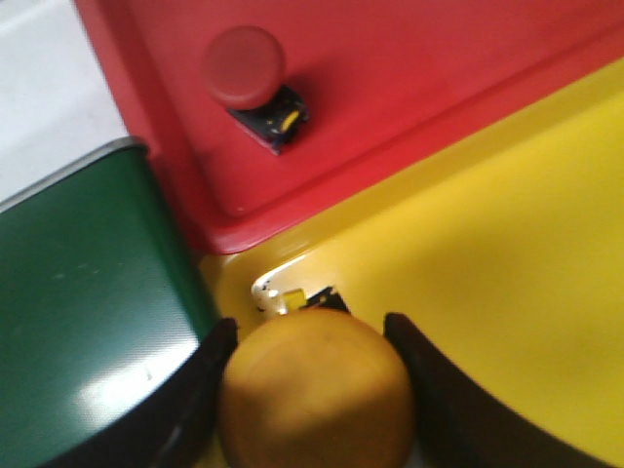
[request] Camera-to-yellow tray at pixel (508, 243) range? A rough figure will do. Answer in a sentence.
[reply] The yellow tray at pixel (508, 243) lies at roughly 261 mm from the camera.
[request] Would you say the red tray at pixel (409, 67) or the yellow button at pixel (314, 385) is farther from the camera? Answer in a sentence.
[reply] In terms of distance to the camera, between the red tray at pixel (409, 67) and the yellow button at pixel (314, 385) the larger belongs to the red tray.
[request] Point (337, 87) — depth? A rough figure will do. Tell me briefly.
[reply] Point (337, 87) has a depth from the camera of 282 mm.
[request] Is the camera more than 130 mm away from point (476, 315)? Write 1 for yes and 0 for no.
[reply] 1
[request] Tell me how far into the scene point (555, 418) sits, measured from the camera. A rough figure will do. Tell me briefly.
[reply] Along the camera's viewing axis, point (555, 418) is 247 mm out.
[request] From the camera, how far is point (585, 402)? A rough figure will do. Tell me briefly.
[reply] Looking through the camera, point (585, 402) is about 246 mm away.
